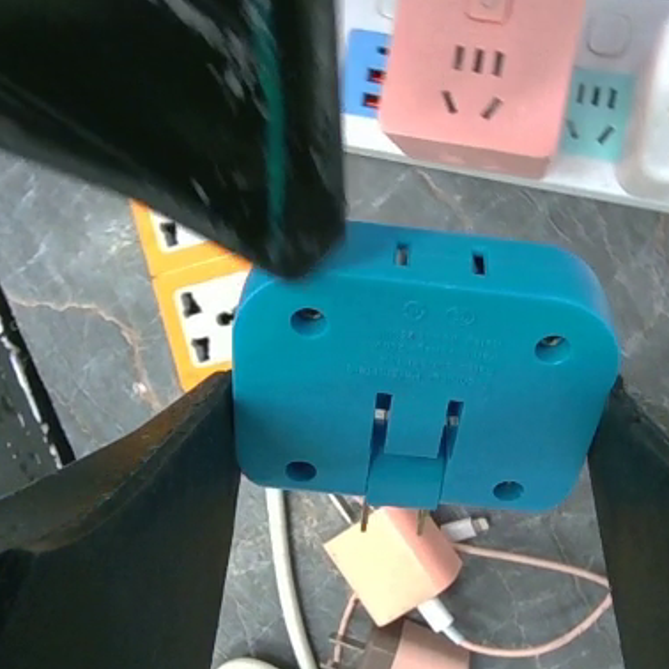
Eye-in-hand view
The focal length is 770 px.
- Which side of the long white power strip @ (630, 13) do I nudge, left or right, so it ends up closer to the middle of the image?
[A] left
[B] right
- [B] right
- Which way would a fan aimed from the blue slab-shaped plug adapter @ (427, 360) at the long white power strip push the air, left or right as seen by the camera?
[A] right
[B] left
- [A] right
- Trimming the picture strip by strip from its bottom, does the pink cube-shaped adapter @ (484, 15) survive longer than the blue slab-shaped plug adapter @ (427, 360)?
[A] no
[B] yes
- [B] yes
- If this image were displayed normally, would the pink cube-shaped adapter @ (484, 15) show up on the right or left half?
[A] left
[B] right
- [B] right
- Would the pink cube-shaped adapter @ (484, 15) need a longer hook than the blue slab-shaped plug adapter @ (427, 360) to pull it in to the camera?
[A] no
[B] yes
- [B] yes
